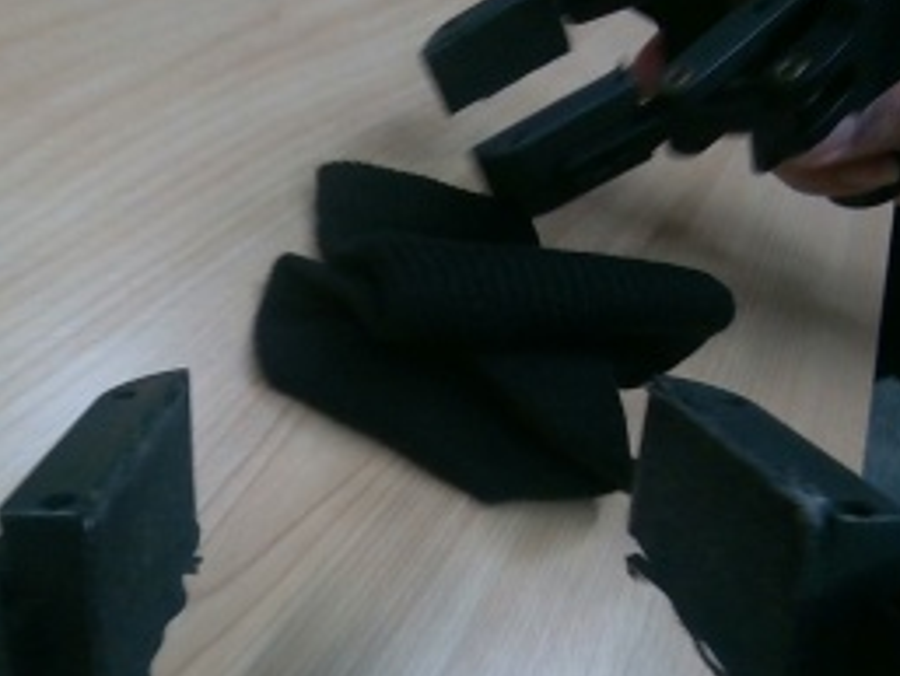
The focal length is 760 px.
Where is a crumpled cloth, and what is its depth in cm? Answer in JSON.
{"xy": [481, 359], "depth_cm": 18.6}
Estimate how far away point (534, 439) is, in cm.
18.7
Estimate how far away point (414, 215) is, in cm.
22.0
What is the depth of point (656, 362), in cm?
20.3
